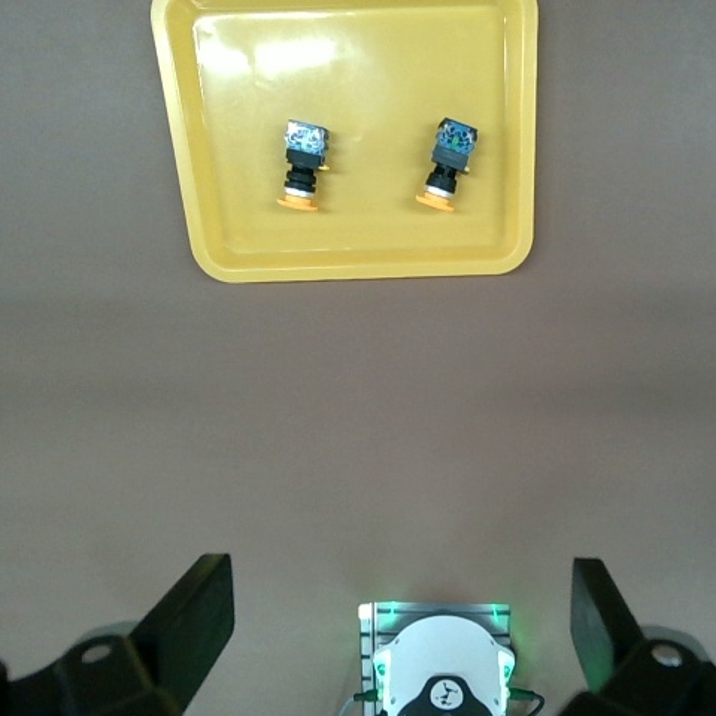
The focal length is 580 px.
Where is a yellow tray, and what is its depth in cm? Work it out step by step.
Position in the image: (375, 70)
Opposite edges: (173, 140), (534, 140)
Size in the image = 534 - 173 = 361 px
Actual size ≈ 33.4 cm
Distance from the camera = focal length × actual size / size in the image = 580 × 33.4 / 361 = 53.7 cm
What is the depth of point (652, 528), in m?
0.707
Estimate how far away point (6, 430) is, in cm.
64.9
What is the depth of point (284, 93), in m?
0.540
